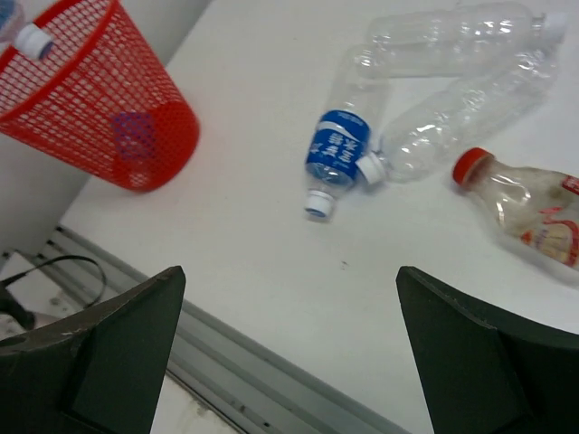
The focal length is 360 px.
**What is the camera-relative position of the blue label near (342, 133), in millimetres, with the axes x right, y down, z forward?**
(53, -95, 392)

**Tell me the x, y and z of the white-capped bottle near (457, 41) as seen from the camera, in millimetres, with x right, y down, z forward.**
(198, -217, 427)

